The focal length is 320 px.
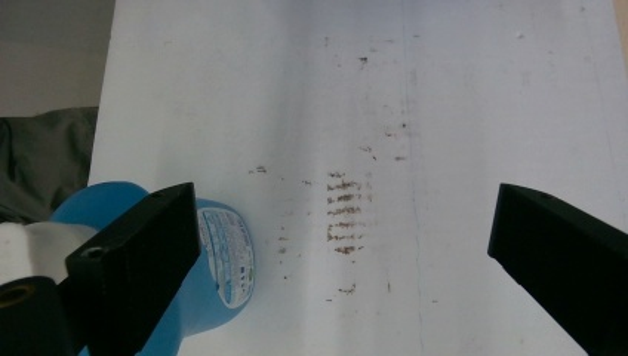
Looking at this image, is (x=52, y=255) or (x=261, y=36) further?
(x=261, y=36)

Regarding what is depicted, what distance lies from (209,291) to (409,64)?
0.264 meters

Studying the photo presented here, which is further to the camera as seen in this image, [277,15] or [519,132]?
[277,15]

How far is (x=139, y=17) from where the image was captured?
33.1 centimetres

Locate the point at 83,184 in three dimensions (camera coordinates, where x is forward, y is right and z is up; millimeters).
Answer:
(396, -285, -9)

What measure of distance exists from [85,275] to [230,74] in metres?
0.287

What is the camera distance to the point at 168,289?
0.258ft

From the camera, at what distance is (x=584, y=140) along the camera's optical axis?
29.1cm

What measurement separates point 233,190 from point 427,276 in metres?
0.186

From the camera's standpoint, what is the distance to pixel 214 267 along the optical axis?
7.29 inches

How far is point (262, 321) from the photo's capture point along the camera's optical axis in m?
0.272

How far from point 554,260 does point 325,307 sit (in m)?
0.222

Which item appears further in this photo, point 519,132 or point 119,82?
point 119,82

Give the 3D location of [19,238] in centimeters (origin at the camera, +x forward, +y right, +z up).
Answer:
(8.9, -8.2, -1.7)

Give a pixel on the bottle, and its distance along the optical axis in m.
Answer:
[202, 295], 0.166 m

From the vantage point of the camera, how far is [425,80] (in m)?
0.306

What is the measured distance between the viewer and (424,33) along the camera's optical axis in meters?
0.315

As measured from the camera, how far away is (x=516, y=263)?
0.087 m
